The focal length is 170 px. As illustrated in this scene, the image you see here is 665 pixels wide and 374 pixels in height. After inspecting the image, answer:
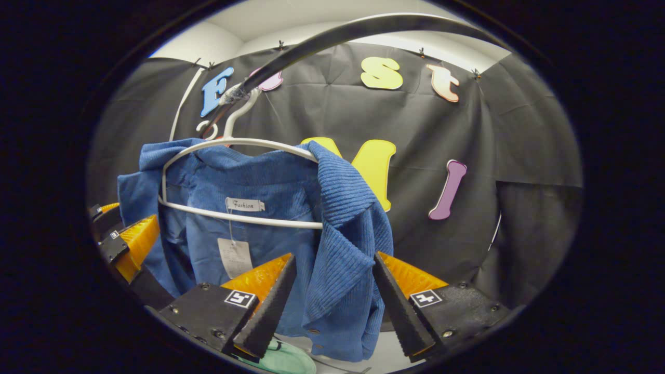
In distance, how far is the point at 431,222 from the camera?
0.572m

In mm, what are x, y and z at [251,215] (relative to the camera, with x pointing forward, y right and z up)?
(182, -99, -34)

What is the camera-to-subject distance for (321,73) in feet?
1.819

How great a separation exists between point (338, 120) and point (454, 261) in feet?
2.911

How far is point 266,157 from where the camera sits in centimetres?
16.8

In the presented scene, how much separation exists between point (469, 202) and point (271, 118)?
3.041 feet

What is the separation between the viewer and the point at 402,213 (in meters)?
0.562

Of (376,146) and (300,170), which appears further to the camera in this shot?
(376,146)

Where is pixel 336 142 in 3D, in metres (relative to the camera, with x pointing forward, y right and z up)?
(0.554, 0.011, 0.190)

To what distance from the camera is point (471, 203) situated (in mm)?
572

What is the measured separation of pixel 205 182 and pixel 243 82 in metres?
0.150

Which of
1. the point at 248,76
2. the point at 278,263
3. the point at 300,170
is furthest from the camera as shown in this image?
the point at 248,76

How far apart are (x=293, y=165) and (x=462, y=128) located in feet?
2.586

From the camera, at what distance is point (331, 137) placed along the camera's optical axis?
55.4 cm

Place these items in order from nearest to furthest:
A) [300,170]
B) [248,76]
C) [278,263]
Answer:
1. [278,263]
2. [300,170]
3. [248,76]

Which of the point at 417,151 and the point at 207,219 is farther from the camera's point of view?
the point at 417,151

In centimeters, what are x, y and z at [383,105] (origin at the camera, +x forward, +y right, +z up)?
(56.3, 19.6, 38.7)

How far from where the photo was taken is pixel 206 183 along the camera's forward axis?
175 millimetres

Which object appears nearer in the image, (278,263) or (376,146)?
(278,263)

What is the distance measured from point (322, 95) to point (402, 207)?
569 mm

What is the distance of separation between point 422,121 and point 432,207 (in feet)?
1.299

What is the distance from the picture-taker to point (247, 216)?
6.54 inches

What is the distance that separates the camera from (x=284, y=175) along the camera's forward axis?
176 millimetres
